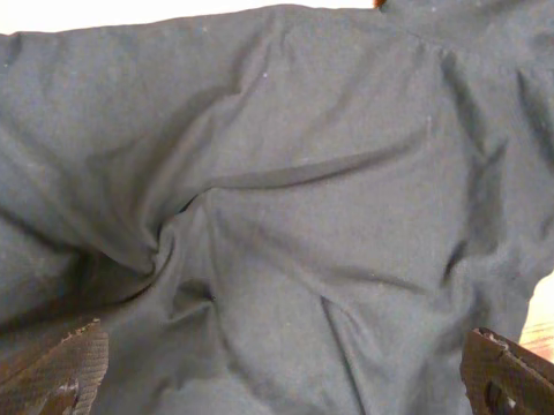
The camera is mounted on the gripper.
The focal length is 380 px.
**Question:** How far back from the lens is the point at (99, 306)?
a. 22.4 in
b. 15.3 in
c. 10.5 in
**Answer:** c

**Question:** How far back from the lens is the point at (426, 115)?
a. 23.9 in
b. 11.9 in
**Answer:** b

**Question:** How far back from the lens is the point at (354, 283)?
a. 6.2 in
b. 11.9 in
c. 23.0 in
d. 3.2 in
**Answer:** b

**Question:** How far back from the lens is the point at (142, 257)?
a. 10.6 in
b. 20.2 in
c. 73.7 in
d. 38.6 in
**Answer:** a

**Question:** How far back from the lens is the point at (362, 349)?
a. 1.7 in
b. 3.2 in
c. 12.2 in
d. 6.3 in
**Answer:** c

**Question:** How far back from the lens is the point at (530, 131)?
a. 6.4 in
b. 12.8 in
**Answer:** b

